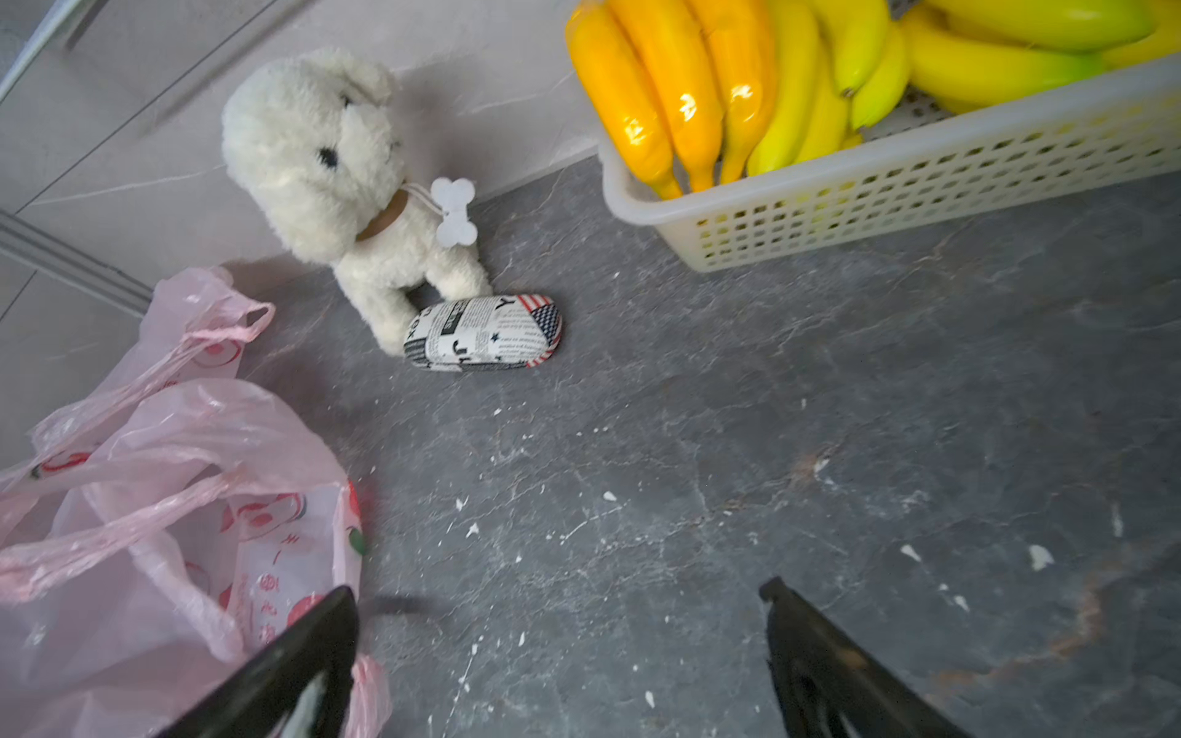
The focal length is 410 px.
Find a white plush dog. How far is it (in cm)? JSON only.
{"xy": [345, 179], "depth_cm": 28.4}
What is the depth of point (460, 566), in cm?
30.6
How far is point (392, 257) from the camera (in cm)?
35.2
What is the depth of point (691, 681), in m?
0.222
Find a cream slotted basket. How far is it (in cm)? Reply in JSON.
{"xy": [895, 192], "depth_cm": 22.7}
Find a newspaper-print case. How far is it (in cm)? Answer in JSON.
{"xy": [483, 333], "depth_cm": 34.2}
